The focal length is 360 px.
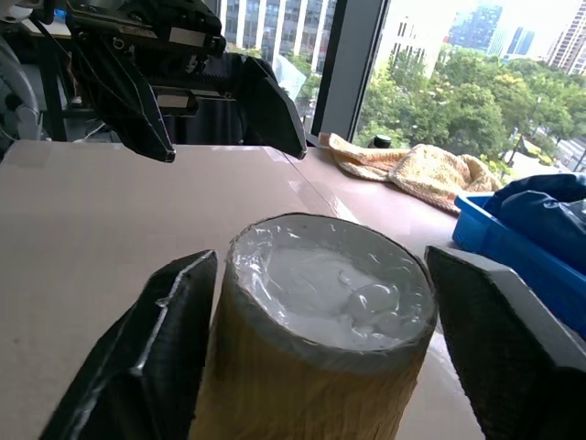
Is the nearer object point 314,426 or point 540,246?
point 314,426

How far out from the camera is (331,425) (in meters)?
0.08

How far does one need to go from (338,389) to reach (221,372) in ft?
0.09

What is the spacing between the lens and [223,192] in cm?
46.1

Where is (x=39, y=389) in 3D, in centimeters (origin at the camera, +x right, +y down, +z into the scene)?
(-15.3, 10.5, 22.1)

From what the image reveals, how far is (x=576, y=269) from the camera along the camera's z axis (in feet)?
1.06

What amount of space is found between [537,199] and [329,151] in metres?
0.34

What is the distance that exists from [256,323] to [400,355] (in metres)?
0.03

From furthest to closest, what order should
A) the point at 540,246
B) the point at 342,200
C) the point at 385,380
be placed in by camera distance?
the point at 342,200, the point at 540,246, the point at 385,380

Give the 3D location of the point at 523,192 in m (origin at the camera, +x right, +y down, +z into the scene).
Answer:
(0.235, -0.027, 0.357)

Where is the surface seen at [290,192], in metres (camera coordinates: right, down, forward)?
(0.004, -0.036, 0.485)

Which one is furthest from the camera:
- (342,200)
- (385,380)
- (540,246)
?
(342,200)

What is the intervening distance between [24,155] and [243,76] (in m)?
0.41

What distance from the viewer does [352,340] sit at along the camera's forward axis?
74 mm

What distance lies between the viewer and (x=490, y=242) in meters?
0.39

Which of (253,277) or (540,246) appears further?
(540,246)

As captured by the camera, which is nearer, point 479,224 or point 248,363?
point 248,363

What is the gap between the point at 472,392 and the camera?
3.01 inches

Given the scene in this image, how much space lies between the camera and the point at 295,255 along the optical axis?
0.316ft

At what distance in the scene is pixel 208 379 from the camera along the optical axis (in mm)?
87

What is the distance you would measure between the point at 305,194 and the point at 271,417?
0.42 meters

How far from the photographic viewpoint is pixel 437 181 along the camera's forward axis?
0.54 meters

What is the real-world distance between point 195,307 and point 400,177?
0.51 m
